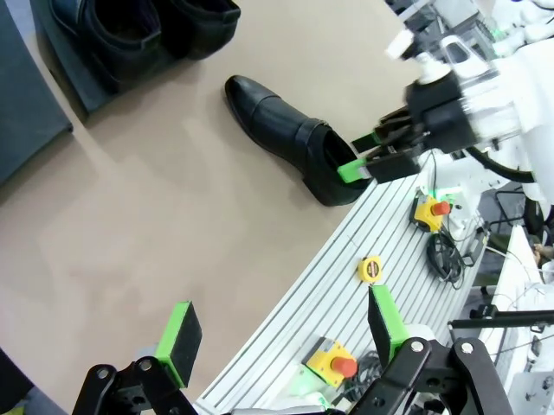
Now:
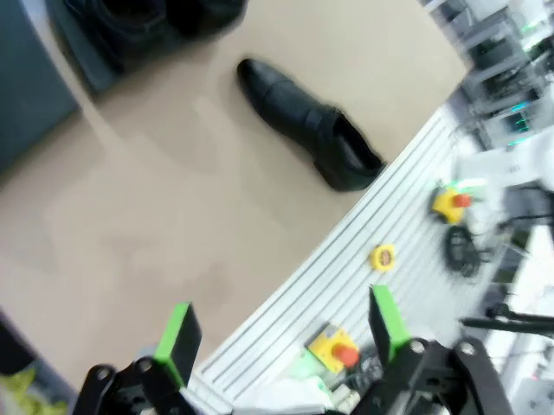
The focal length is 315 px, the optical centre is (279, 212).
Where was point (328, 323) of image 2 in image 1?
[324, 338]
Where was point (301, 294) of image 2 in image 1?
[295, 310]
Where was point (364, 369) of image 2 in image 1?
[362, 381]
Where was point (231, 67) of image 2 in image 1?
[219, 87]
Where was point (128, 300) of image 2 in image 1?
[128, 325]
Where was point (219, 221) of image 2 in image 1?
[215, 241]
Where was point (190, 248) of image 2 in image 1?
[188, 269]
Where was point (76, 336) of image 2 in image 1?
[76, 366]
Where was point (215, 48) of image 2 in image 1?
[203, 69]
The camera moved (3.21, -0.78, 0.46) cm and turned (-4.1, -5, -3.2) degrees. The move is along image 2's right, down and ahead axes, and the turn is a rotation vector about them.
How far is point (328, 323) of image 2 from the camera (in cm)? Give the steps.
In image 1: (324, 338)
Lens distortion: too large to triangulate
Depth by eye ≈ 64.1 cm
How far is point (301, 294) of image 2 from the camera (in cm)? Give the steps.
In image 1: (295, 310)
Lens distortion: small
Without the rotation = (295, 310) rotated by (4.1, 5, 3.2) degrees = (317, 288)
Disparity in x = 317 − 301 = 16 px
Pixels from centre = 317 − 279 = 38 px
Depth = (focal length × move right − pixels from centre × move ahead) / disparity = (315 × 3.21 − 38 × 0.46) / 16 = (1011.15 − 17.48) / 16 = 993.67 / 16 = 62.1 cm
